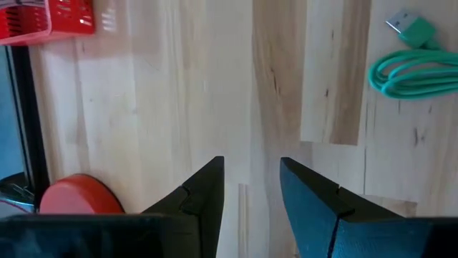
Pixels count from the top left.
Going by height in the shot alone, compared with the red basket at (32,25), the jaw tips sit lower.
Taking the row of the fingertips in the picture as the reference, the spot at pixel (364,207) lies below it.
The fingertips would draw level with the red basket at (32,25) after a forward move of 9.0 in.
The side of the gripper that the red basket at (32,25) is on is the left.
